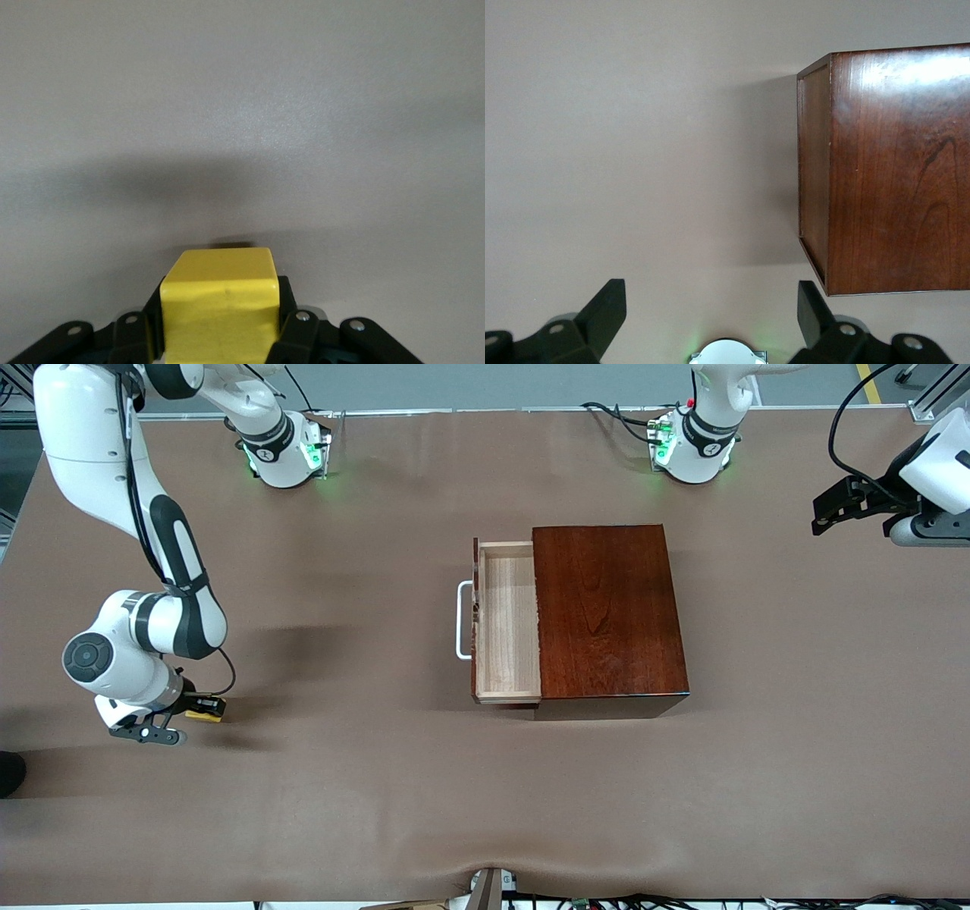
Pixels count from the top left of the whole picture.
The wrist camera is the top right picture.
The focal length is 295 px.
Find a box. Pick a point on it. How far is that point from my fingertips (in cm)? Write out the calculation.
Where the fingertips would meet: at (711, 296), depth ≈ 16.4 cm
Box: at (887, 167), depth ≈ 39.4 cm
Forward = object depth - fingertip depth = 39.4 - 16.4 = 23.0 cm
Right of the fingertips ≈ 22.3 cm
Down from the fingertips ≈ -8.7 cm
Total distance = √(forward² + right² + down²) = √(23.0² + 22.3² + (-8.7)²) = 33.2 cm
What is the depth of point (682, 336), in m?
0.715
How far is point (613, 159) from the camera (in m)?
0.616
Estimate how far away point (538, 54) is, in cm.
56.9
